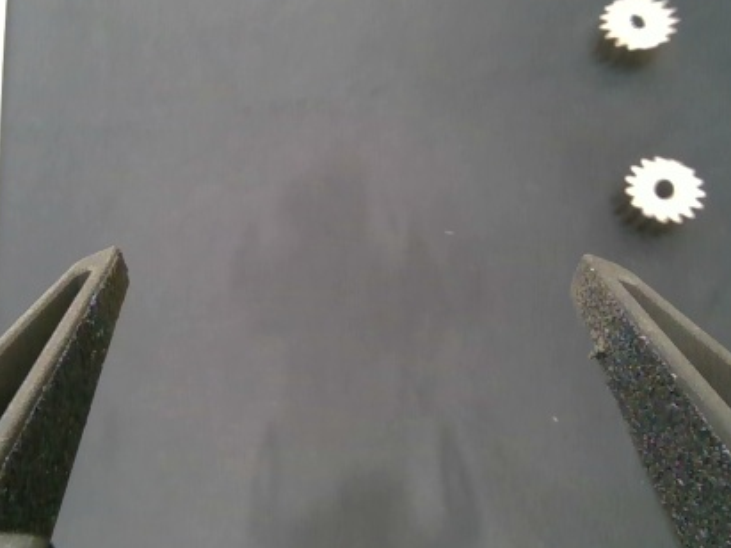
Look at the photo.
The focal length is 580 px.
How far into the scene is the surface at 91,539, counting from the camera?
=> About 323 mm from the camera.
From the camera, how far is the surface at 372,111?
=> 409 mm.
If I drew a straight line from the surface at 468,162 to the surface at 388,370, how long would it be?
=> Just about 150 mm.
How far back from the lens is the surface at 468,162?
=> I'd say 397 mm.
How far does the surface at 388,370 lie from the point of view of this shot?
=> About 355 mm from the camera.
